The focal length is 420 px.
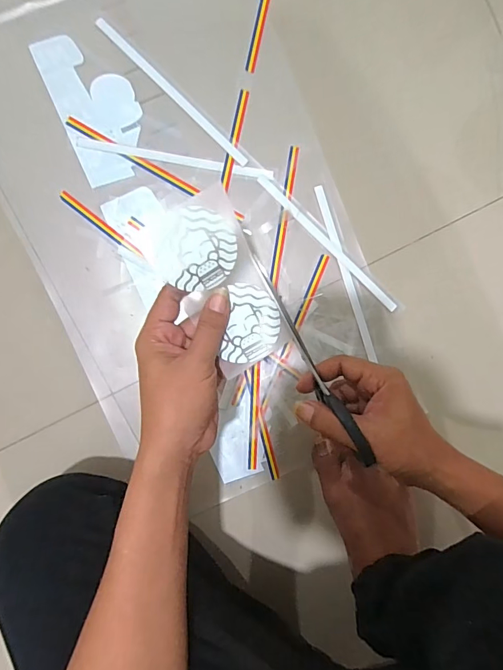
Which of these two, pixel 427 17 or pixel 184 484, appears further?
pixel 427 17

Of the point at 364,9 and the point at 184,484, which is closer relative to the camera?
the point at 184,484

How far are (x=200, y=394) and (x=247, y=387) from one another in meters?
0.17

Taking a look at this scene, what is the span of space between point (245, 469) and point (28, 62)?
1.711ft

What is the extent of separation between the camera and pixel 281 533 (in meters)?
0.52

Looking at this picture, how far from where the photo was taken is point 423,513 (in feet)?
1.68

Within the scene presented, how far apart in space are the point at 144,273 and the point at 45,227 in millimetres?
119

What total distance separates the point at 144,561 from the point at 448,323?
0.42m

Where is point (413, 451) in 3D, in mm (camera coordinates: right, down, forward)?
(135, 97, 344)

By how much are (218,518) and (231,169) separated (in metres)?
0.41

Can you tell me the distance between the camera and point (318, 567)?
0.51 metres

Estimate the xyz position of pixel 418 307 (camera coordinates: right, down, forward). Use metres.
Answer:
(0.202, -0.033, 0.507)

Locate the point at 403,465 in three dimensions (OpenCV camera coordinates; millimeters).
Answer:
(127, 109, 344)

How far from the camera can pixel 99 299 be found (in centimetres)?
49.8

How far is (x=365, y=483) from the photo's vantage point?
1.578 ft

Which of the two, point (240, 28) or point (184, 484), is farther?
point (240, 28)

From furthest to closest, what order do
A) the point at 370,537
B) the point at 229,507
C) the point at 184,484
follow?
1. the point at 229,507
2. the point at 370,537
3. the point at 184,484

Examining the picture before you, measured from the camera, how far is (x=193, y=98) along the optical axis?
0.49 m

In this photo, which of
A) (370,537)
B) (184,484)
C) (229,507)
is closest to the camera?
(184,484)

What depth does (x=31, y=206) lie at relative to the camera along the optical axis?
0.49 metres

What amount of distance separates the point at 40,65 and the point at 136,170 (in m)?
0.15

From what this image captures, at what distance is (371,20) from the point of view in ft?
1.58

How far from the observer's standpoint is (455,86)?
0.49 meters
